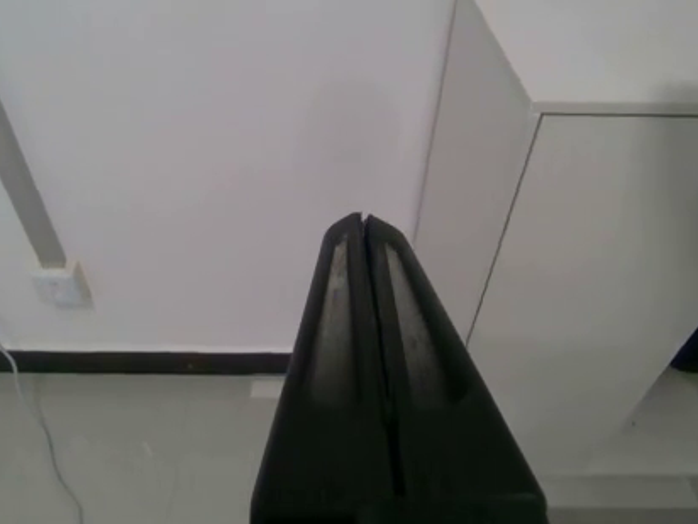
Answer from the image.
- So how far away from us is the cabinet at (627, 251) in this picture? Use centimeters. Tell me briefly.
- It's about 47.7 centimetres away.
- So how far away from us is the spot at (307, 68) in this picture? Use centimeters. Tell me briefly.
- It's about 63.0 centimetres away.
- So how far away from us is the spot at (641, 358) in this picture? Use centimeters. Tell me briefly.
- It's about 60.9 centimetres away.
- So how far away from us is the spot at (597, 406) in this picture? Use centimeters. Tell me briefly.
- It's about 68.0 centimetres away.
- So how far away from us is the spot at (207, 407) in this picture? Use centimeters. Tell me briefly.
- It's about 99.6 centimetres away.
